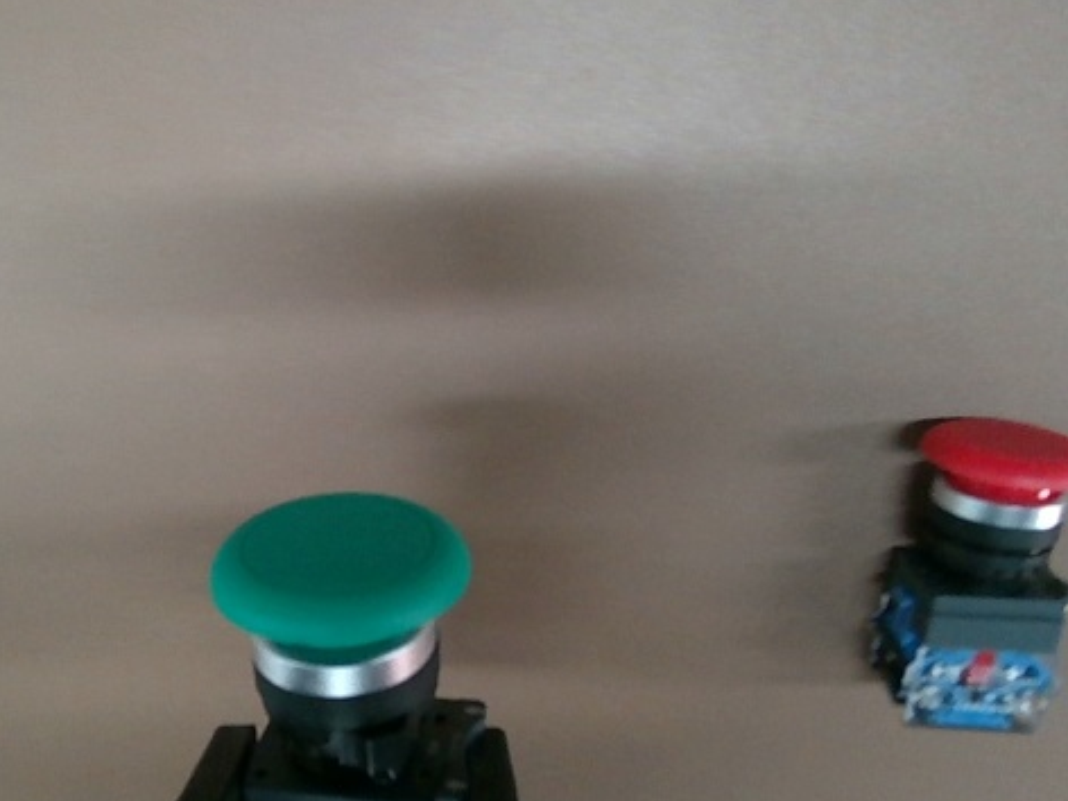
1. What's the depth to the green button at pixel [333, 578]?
5 inches
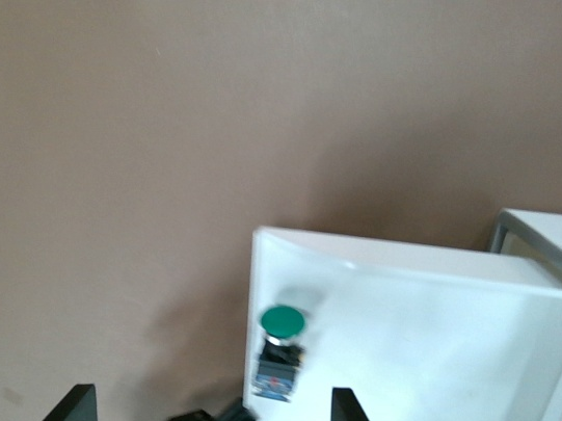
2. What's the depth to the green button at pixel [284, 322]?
13 inches
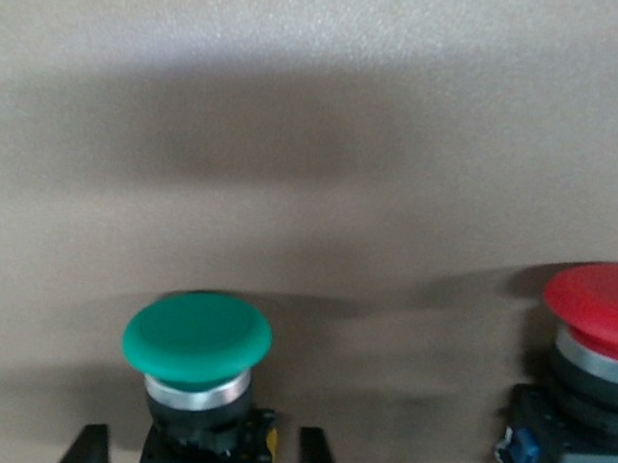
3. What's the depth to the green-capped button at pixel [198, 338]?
5 inches
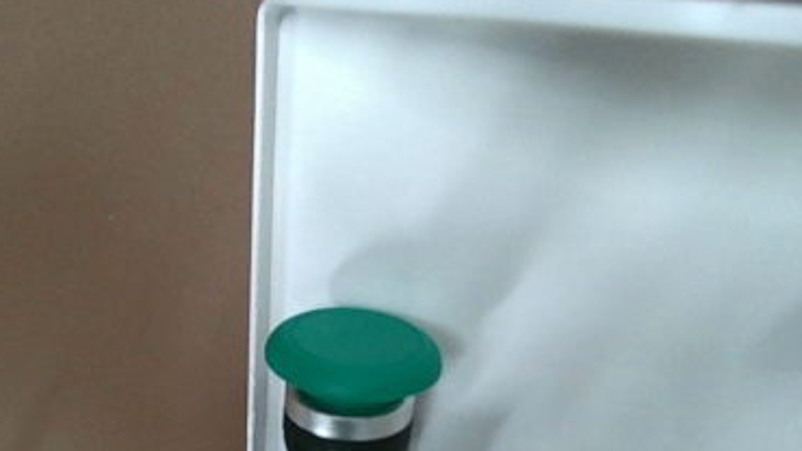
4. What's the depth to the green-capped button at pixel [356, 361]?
7 inches
